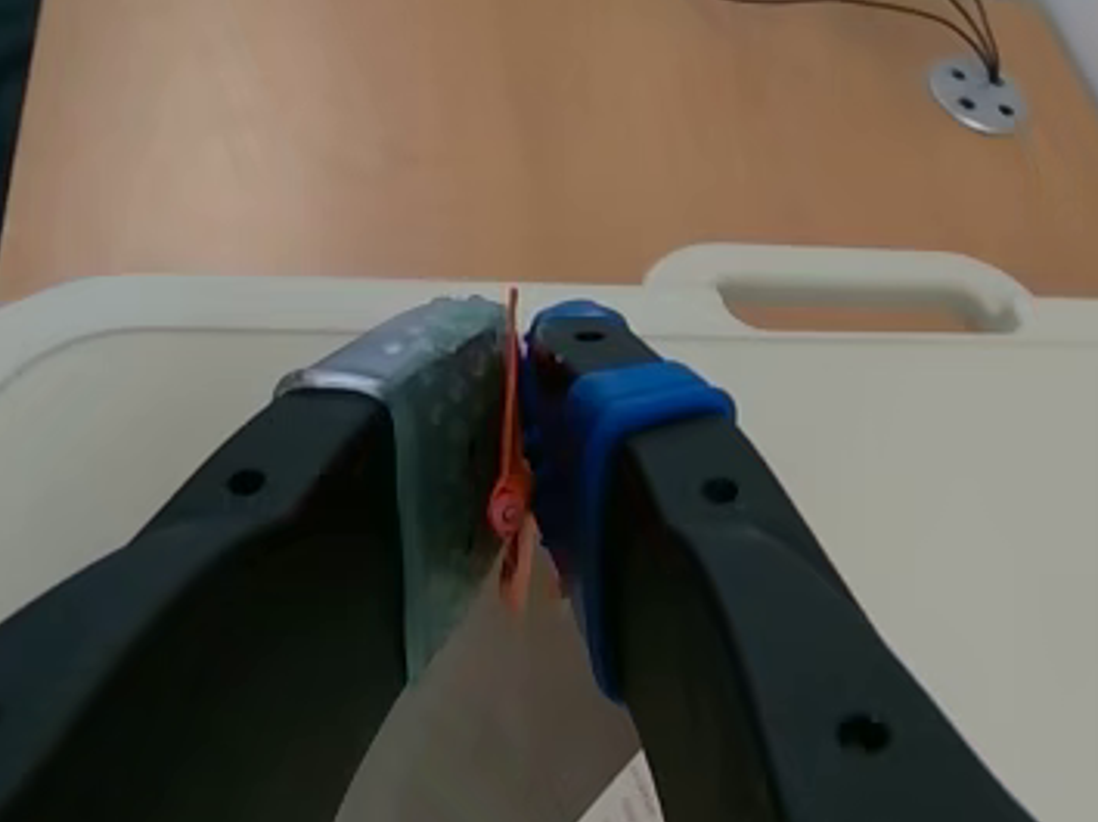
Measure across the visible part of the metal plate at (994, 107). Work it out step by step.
Physical size: about 6.8 cm
Opposite edges: (948, 62), (1016, 130)
Apparent size = sqrt((1016 - 948)^2 + (130 - 62)^2) = 96 px
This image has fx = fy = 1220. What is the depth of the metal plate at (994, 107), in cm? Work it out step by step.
Depth = focal length * physical size / apparent size = 1220 * 6.8 / 96 = 86.4 cm
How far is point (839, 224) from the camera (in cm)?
70.9
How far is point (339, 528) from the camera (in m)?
0.09
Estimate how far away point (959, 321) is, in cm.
40.3
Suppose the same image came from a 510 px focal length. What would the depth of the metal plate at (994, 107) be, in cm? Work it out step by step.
Depth = focal length * physical size / apparent size = 510 * 6.8 / 96 = 36.1 cm
